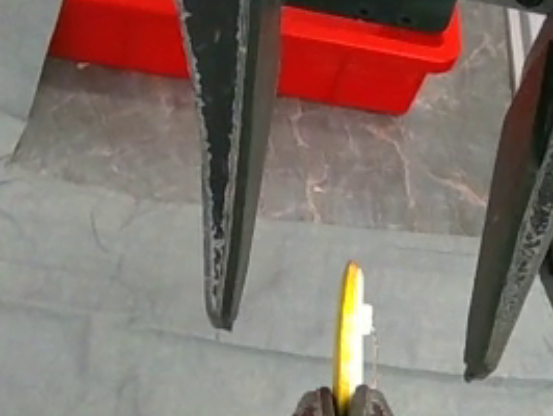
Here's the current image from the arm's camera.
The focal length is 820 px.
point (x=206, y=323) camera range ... 0.494 m.
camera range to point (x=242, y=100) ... 0.149 m.
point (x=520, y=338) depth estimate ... 0.520 m.
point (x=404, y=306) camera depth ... 0.522 m.
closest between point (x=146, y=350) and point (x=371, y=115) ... Point (x=146, y=350).
